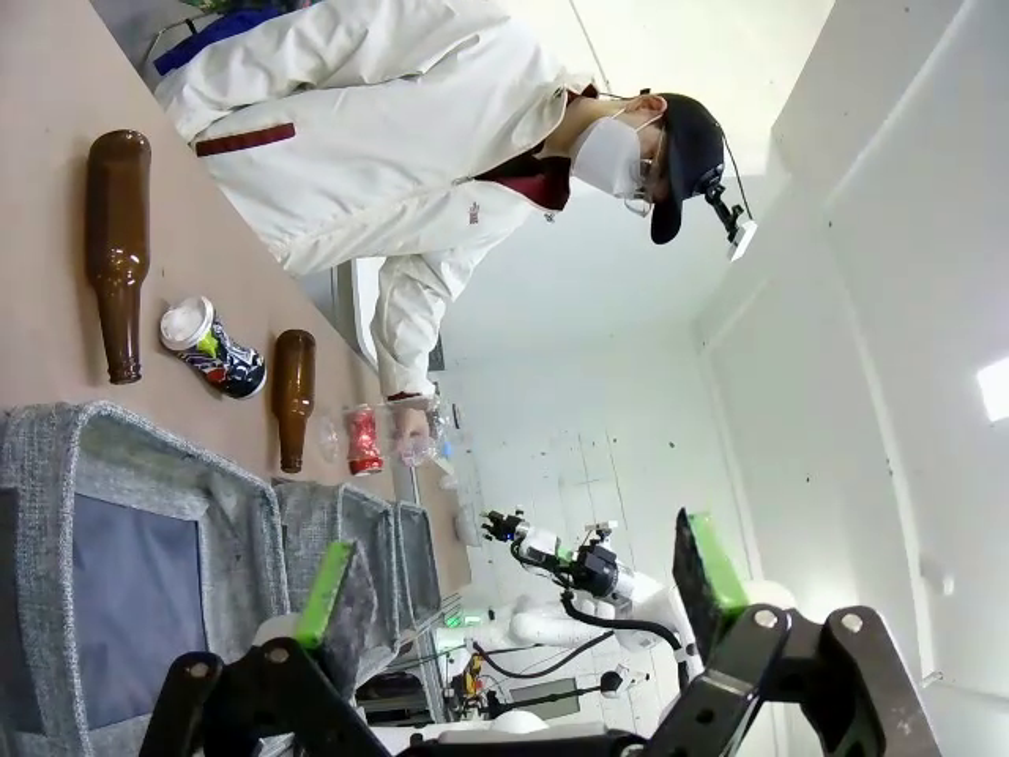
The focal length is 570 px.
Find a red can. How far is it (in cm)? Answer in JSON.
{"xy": [363, 429], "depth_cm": 100.5}
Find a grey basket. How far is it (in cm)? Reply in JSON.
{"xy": [65, 453], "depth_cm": 21.7}
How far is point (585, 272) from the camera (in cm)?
330.3
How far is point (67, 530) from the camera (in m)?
0.203
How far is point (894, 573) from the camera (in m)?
2.037
